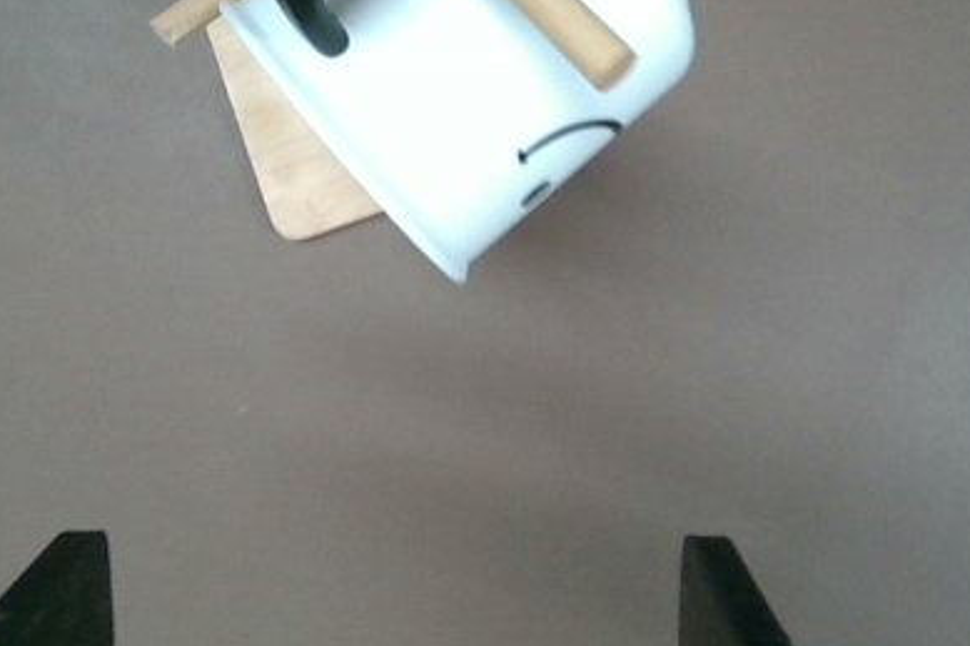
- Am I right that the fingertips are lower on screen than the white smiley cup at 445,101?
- yes
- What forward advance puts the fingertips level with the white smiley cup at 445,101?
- 57 mm
